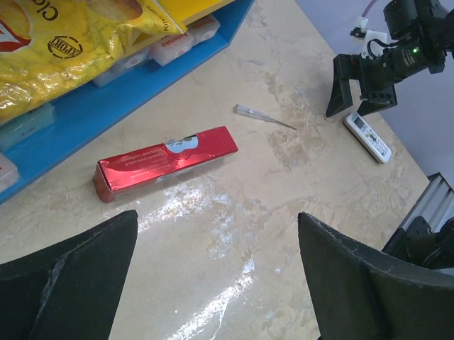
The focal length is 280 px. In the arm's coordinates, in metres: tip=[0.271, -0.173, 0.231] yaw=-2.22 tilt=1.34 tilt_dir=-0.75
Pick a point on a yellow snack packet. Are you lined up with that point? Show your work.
Yellow snack packet: at (59, 42)
Spot straight below the gripper: (148, 270)
Offset right in the image: about -0.116 m
Offset up in the image: about 0.143 m
Image right, in the arm's axes = (cos(yaw), sin(yaw)) = (cos(-2.22), sin(-2.22)) = (-0.605, -0.797)
Image up, in the arm's axes = (-sin(yaw), cos(yaw)) = (0.797, -0.605)
Move = offset right * image right + offset up * image up = -0.116 * (-0.605, -0.797) + 0.143 * (0.797, -0.605) = (0.184, 0.006) m
New position = tip + move = (0.271, -0.173) + (0.184, 0.006) = (0.455, -0.167) m
Distance to move = sqrt(0.184^2 + 0.006^2) = 0.184 m
Lined up (within 0.02 m)? 0.184 >= 0.02, so no
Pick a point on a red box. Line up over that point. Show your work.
Red box: at (122, 173)
Spot straight below the gripper: (148, 270)
Offset right in the image: about -0.050 m
Offset up in the image: about 0.094 m
Image right, in the arm's axes = (cos(yaw), sin(yaw)) = (cos(-2.22), sin(-2.22)) = (-0.605, -0.797)
Image up, in the arm's axes = (-sin(yaw), cos(yaw)) = (0.797, -0.605)
Move = offset right * image right + offset up * image up = -0.050 * (-0.605, -0.797) + 0.094 * (0.797, -0.605) = (0.105, -0.017) m
New position = tip + move = (0.271, -0.173) + (0.105, -0.017) = (0.376, -0.190) m
Distance to move = sqrt(0.105^2 + (-0.017)^2) = 0.106 m
Already lined up (within 0.02 m)? 0.106 >= 0.02, so no
